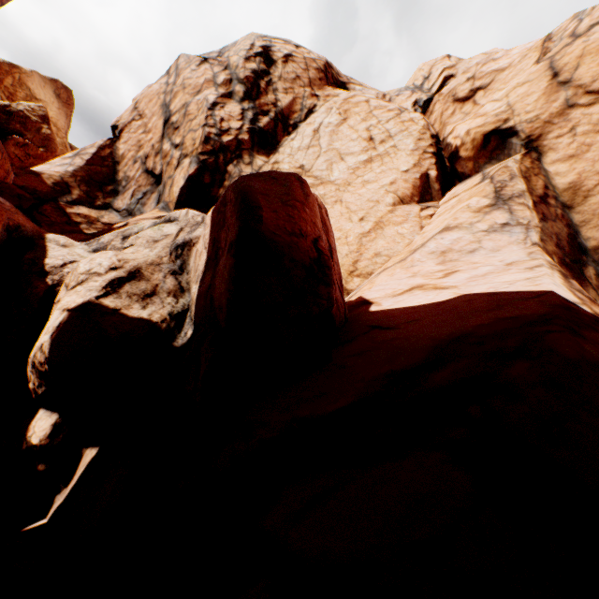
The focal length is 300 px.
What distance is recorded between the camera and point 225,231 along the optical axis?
17.8ft

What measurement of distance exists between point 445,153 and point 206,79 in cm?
1630

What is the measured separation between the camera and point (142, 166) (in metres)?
21.5

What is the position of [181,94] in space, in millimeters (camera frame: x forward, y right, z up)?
(20750, -8203, 14168)

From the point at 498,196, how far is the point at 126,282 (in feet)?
39.8

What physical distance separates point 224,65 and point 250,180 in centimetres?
2151

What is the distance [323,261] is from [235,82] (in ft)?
70.7

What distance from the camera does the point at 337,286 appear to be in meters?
5.82

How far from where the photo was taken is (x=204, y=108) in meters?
18.8

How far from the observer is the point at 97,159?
72.1 feet

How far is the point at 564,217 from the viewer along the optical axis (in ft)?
36.1

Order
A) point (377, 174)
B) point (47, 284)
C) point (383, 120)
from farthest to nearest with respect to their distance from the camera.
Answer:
point (383, 120) → point (377, 174) → point (47, 284)

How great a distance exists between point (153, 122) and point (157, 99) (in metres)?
2.06

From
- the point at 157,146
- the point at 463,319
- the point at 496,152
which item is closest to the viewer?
the point at 463,319

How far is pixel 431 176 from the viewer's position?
1592 centimetres

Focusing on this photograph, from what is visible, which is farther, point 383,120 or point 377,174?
point 383,120

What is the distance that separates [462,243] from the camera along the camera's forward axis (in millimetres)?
9555

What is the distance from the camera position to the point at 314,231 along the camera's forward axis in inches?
189

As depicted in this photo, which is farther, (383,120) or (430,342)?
(383,120)

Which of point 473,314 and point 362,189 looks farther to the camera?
point 362,189

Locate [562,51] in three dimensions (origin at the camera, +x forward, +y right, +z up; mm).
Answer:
(13430, 11772, 11142)

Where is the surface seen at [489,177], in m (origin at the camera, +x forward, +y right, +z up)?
(12.03, 7.65, 4.91)

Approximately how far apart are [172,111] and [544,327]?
24.8m
